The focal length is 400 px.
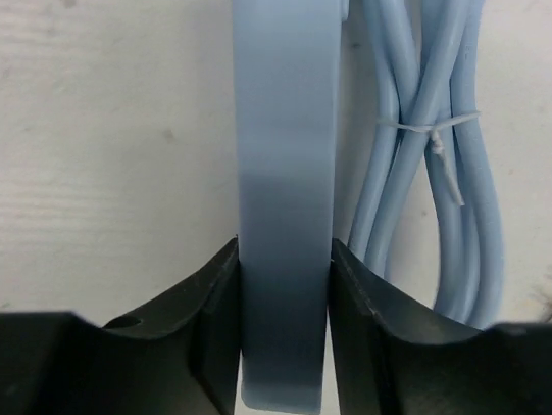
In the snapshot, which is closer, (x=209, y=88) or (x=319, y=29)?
(x=319, y=29)

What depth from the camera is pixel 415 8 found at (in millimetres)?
139

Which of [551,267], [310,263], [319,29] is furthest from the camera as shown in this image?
[551,267]

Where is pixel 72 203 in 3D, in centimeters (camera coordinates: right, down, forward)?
(-7.1, -0.1, 14.2)

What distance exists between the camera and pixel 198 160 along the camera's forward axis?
0.473 ft

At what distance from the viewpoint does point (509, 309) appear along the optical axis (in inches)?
7.64

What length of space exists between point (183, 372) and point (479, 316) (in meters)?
0.139

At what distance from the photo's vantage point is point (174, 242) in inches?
6.02

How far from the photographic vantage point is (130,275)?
0.506ft

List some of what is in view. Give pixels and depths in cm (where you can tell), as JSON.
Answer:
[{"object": "bundled light blue cable", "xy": [435, 132]}, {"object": "light blue power strip", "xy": [287, 101], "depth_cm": 10.0}]

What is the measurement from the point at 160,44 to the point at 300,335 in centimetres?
10.2

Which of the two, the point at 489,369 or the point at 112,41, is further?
the point at 112,41

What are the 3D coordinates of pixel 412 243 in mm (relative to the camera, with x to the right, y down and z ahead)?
(59, 16, 171)

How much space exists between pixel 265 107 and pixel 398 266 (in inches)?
4.14

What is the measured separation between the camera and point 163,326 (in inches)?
2.84

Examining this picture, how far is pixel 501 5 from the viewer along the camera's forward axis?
0.473 ft

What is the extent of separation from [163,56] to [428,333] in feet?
0.398

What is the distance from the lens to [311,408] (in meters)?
0.133
